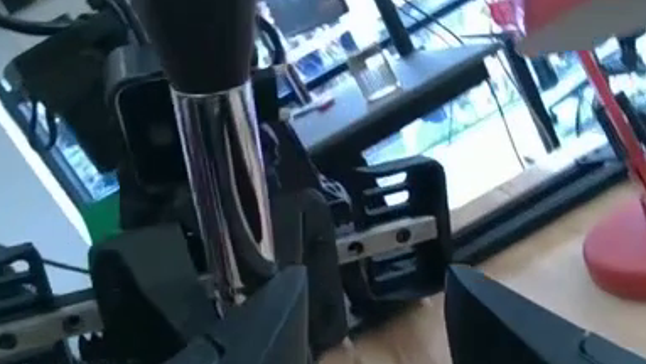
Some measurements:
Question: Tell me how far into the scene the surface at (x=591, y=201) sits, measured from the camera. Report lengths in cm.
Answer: It's about 65.0 centimetres away.

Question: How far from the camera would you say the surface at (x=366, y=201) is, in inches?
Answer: 8.6 inches from the camera.

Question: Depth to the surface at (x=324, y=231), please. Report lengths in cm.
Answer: Looks like 18.6 centimetres.

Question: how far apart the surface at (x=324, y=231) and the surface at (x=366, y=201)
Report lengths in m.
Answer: approx 0.039 metres

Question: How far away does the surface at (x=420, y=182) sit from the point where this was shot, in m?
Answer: Close to 0.220 metres.

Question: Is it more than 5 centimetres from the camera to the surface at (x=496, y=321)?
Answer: yes

